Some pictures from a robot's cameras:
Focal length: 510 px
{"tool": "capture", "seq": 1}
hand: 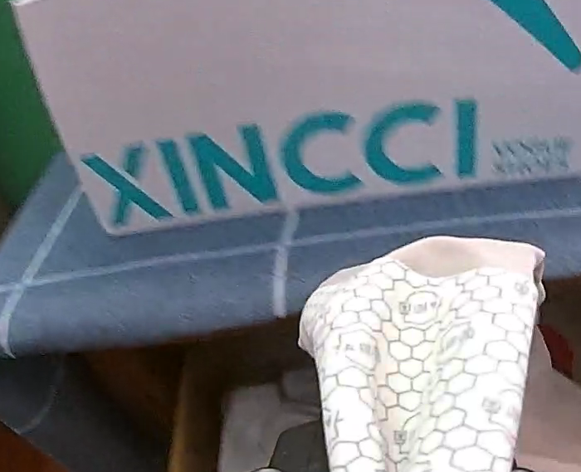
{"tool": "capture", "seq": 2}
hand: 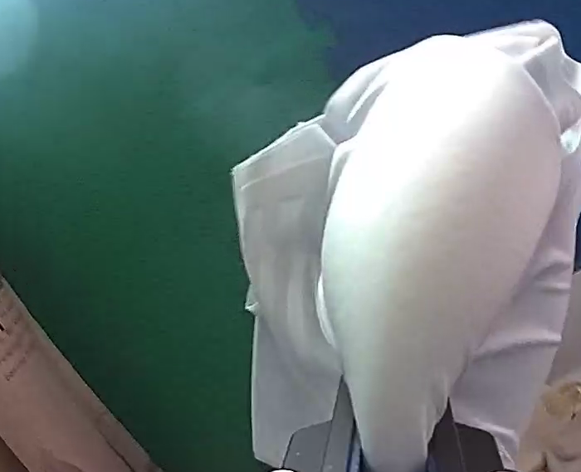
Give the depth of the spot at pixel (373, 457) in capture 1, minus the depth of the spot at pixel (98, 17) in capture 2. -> -0.455 m
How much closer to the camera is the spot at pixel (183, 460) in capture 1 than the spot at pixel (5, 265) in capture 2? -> 0.317 m
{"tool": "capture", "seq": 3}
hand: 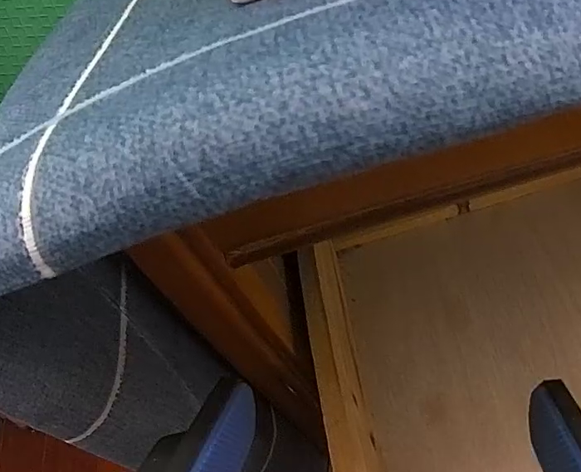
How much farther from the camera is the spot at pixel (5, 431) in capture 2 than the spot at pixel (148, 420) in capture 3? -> 0.304 m
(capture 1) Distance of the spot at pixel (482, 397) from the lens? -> about 0.074 m
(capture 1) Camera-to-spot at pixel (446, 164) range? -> about 0.196 m
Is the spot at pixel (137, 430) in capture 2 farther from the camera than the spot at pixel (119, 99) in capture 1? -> yes
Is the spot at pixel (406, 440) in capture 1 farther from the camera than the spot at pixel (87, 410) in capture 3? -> no
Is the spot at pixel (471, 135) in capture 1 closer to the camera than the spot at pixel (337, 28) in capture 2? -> yes
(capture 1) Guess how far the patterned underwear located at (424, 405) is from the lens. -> about 0.081 m
